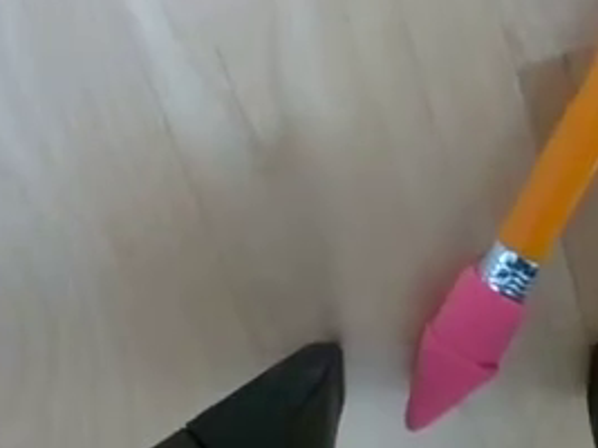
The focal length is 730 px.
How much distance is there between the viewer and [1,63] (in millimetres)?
104

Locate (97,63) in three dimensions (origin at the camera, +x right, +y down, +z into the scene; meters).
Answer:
(-0.026, -0.021, 0.102)

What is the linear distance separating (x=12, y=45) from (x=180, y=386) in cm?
5.3

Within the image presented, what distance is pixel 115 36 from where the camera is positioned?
10.1 cm

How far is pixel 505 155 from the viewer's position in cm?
9.7

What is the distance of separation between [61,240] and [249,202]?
0.093 feet

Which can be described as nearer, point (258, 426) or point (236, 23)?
point (258, 426)

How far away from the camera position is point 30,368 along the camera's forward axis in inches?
4.57

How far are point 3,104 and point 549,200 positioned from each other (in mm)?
75

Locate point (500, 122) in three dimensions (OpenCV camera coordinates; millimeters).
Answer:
(27, -14, 95)

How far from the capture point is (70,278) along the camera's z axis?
0.364 ft

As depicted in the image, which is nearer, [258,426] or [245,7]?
[258,426]

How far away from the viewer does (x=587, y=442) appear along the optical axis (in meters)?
0.105

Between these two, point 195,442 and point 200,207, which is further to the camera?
point 200,207

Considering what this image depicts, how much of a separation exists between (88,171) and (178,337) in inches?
1.07

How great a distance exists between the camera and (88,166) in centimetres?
10.6

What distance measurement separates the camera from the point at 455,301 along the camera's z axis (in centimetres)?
9.6

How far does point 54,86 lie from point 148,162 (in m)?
0.016

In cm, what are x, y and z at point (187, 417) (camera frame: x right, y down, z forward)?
(-1.7, 3.0, 11.4)

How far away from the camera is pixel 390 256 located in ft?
0.337

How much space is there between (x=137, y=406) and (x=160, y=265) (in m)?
0.024
